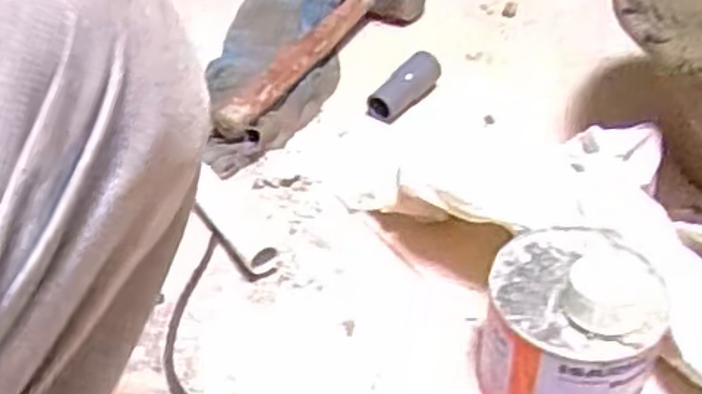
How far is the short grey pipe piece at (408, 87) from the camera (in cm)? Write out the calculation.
Edge pixels: (370, 116), (436, 58)
Actual size ≈ 7.8 cm
Size in pixels = √((436 − 370)² + (116 − 58)²) = 88 px
Focal length ≈ 880 px
Depth = focal length × actual size / size in pixels = 880 × 7.8 / 88 = 78.0 cm
